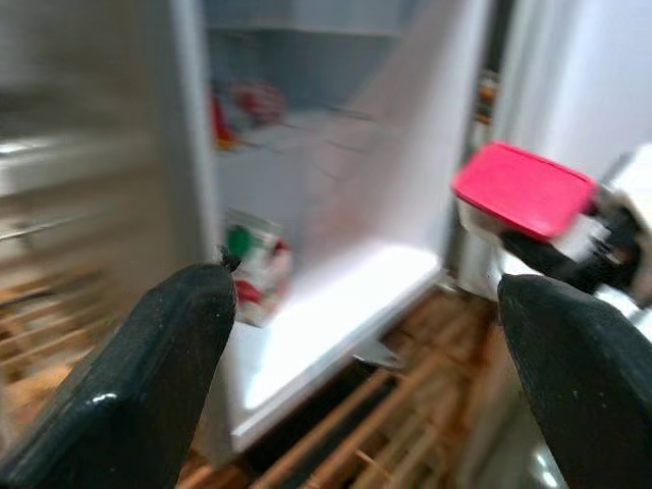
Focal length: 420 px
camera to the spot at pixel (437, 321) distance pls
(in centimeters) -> About 52 cm.
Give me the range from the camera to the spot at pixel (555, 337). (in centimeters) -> About 8 cm.
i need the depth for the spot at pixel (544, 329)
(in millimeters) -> About 82 mm.
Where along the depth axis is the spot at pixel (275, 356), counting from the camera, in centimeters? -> About 39 cm.
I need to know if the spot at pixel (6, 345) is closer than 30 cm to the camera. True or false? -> False.
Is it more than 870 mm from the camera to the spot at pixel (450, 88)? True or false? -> False.
